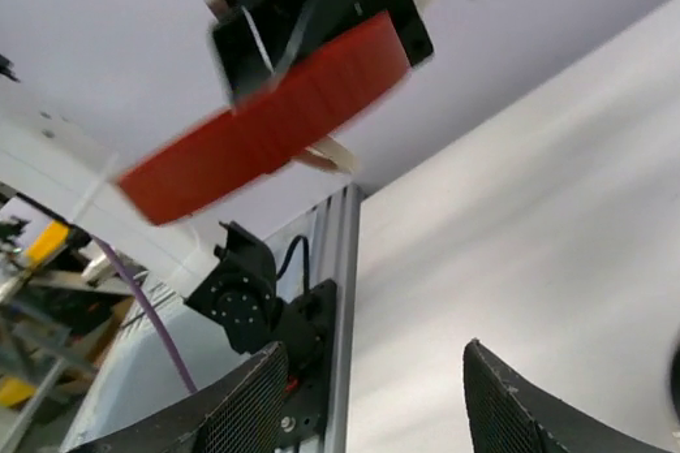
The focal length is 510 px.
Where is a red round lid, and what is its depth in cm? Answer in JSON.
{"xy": [245, 143], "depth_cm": 14.2}
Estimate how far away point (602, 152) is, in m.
0.438
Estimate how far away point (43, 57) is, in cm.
60.2
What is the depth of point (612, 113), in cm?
46.2
